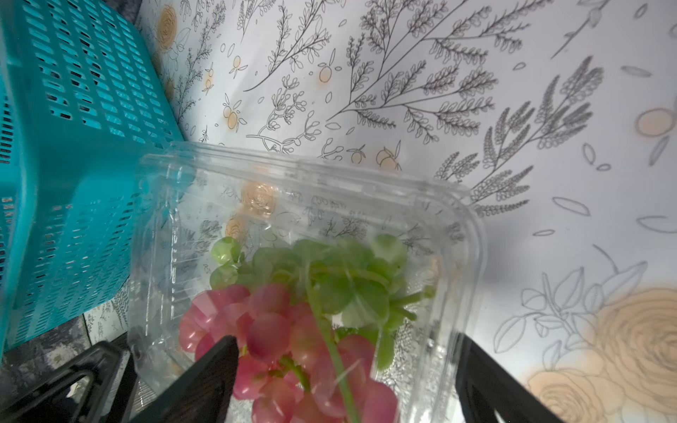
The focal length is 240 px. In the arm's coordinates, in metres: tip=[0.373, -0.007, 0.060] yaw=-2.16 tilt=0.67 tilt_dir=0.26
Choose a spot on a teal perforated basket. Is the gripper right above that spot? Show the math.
Teal perforated basket: at (73, 153)
Where the gripper would land: (386, 303)
Offset right in the picture ≈ -0.157 m
Offset up in the picture ≈ 0.079 m
Picture right, in the arm's axes = (cos(yaw), sin(yaw)) = (cos(-2.16), sin(-2.16)) = (-0.556, -0.831)
Picture up, in the arm's axes = (-sin(yaw), cos(yaw)) = (0.831, -0.556)
Move = offset right × picture right + offset up × picture up = -0.157 × (-0.556, -0.831) + 0.079 × (0.831, -0.556) = (0.153, 0.087) m
Goal = tip + move = (0.373, -0.007) + (0.153, 0.087) = (0.526, 0.080) m
Length of the move = √(0.153² + 0.087²) = 0.176 m
Lined up (within 0.02 m)? 0.176 ≥ 0.02, so no
